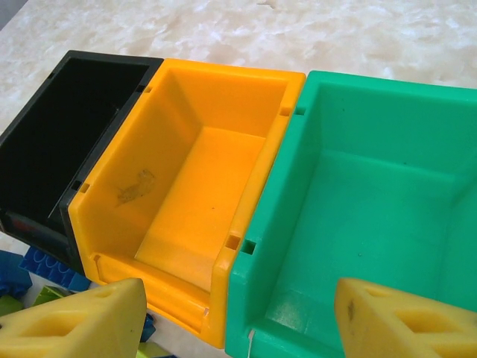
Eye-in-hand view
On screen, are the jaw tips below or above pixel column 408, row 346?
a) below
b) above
b)
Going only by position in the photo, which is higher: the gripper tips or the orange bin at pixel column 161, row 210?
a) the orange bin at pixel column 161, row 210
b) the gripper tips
a)
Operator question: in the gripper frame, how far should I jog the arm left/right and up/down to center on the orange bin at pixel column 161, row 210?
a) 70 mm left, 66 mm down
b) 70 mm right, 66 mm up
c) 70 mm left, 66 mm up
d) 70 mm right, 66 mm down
a)
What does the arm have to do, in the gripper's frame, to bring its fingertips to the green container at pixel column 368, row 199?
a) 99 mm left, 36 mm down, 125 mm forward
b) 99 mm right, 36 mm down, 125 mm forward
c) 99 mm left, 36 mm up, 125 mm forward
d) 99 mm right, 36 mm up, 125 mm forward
b)
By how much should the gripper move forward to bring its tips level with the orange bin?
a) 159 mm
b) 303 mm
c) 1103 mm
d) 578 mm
a)
